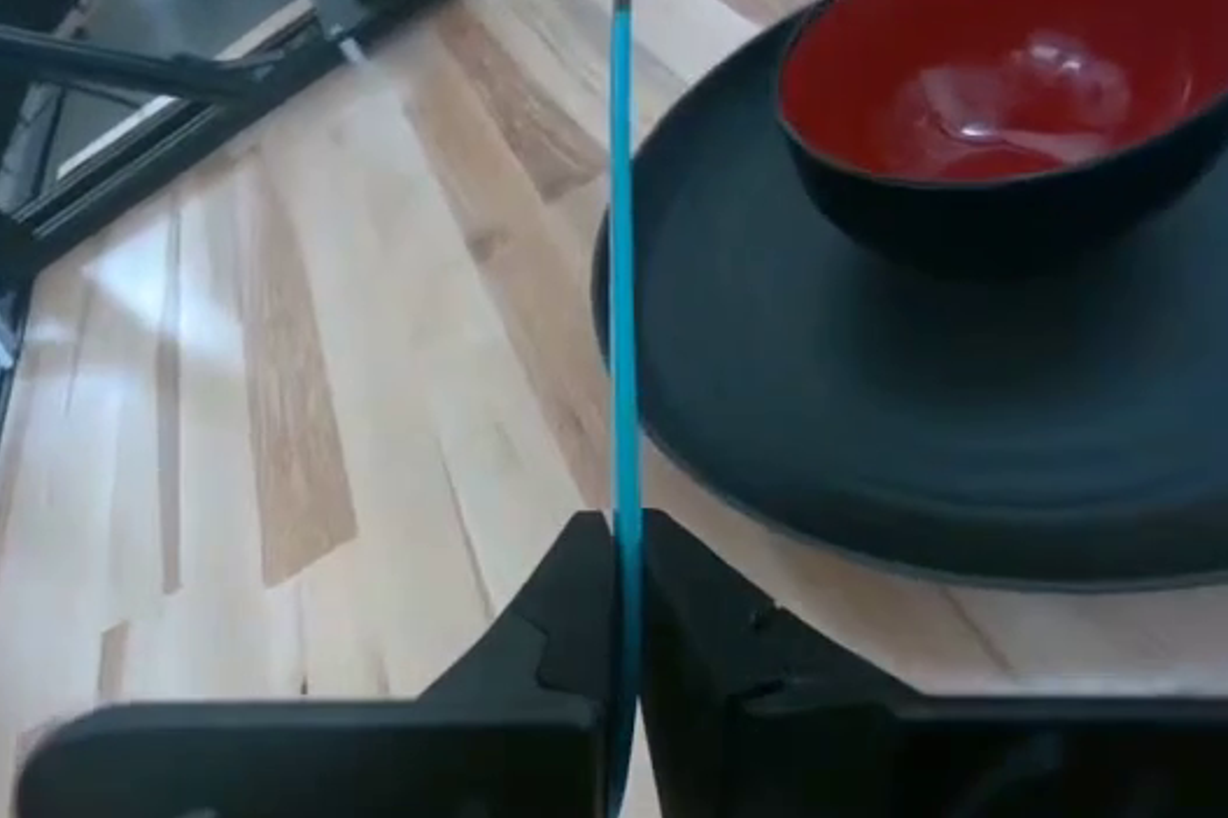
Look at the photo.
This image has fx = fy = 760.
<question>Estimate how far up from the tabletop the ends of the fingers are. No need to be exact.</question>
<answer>0.12 meters</answer>
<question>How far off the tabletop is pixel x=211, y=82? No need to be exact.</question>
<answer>0.04 meters</answer>
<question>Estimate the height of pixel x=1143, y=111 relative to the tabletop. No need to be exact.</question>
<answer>0.05 meters</answer>
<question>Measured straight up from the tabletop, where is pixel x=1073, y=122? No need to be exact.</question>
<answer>0.04 meters</answer>
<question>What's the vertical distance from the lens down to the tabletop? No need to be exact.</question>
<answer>0.21 meters</answer>
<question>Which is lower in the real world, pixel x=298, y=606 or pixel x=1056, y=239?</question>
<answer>pixel x=298, y=606</answer>
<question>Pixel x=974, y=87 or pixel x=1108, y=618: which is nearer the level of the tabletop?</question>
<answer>pixel x=1108, y=618</answer>
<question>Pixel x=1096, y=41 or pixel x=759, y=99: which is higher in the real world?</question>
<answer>pixel x=1096, y=41</answer>
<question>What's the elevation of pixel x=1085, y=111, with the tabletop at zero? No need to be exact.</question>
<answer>0.04 meters</answer>
